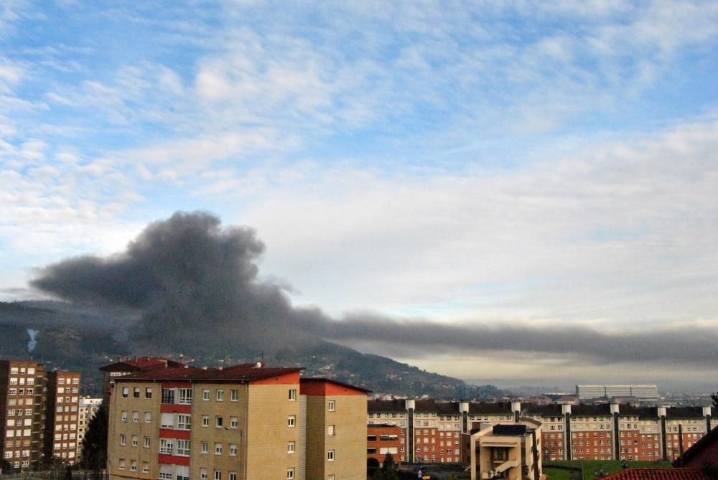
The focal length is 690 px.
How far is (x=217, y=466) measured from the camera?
56156mm

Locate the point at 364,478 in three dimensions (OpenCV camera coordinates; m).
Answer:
(0.50, 22.25, 64.12)

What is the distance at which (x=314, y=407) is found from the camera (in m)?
61.4

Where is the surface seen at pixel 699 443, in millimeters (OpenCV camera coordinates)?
(16811, 10062, 34000)

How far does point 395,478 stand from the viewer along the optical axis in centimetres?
7856

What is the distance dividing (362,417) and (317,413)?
18.1 ft

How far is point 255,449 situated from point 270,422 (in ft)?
8.51

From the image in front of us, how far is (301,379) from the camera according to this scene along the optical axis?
204ft

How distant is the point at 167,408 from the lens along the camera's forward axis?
61.2 metres

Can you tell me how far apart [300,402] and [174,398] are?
1110 cm

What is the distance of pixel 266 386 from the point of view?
5716cm

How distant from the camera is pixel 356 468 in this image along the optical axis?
63531 mm

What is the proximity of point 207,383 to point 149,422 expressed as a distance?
8.16 meters

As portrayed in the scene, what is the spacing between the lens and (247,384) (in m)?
55.7

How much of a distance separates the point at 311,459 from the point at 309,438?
1768 millimetres

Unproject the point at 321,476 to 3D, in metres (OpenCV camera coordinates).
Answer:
(-3.26, 20.43, 59.59)

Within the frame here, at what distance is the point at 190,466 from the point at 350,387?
15531mm

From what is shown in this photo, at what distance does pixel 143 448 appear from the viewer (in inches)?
2450
